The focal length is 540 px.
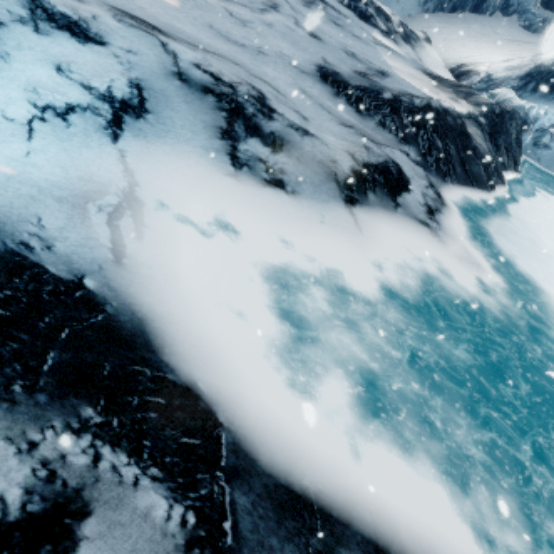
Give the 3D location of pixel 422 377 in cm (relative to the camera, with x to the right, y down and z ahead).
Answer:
(169, 116, 626)

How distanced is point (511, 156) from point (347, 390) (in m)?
14.1

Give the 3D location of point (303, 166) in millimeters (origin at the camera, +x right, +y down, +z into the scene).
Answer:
(396, -1658, 7984)

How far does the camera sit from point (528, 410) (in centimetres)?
702

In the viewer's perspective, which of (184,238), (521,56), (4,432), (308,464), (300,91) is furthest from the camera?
(521,56)

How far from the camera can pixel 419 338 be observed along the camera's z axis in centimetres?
683

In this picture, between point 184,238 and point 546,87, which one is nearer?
point 184,238

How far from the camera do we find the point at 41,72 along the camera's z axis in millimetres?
5976

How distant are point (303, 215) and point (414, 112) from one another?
6390mm

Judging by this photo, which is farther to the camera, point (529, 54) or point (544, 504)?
point (529, 54)

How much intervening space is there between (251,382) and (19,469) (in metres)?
2.29

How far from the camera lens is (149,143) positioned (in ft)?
21.0

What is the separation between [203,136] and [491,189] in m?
8.89

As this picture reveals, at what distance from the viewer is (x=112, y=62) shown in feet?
22.8

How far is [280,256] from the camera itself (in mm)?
6369

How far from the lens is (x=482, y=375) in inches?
277

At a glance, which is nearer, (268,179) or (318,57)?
(268,179)

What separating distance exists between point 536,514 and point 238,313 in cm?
366

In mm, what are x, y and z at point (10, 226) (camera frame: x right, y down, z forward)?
(-2061, -392, 4115)

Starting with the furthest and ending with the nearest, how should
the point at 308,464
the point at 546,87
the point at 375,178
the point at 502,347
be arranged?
1. the point at 546,87
2. the point at 375,178
3. the point at 502,347
4. the point at 308,464

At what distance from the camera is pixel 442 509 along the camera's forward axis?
4801 mm

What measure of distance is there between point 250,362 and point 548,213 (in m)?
14.7

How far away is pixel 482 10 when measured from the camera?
31.1 meters
